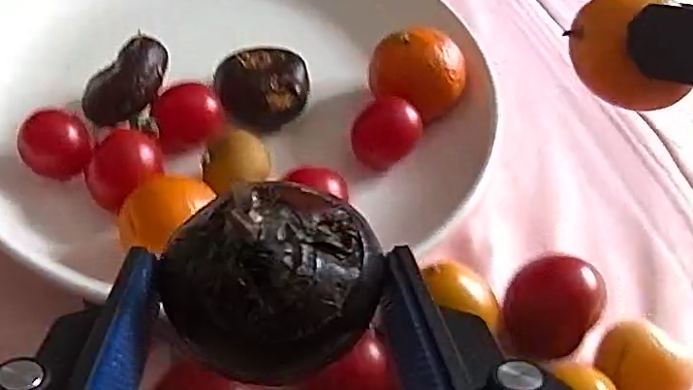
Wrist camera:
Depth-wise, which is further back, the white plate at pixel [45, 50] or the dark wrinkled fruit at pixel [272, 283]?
The white plate, it's more distant.
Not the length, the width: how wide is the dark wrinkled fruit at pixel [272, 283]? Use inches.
Somewhere near 1.7 inches.
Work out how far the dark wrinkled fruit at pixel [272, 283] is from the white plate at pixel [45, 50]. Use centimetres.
Around 23.3 centimetres, point to point.
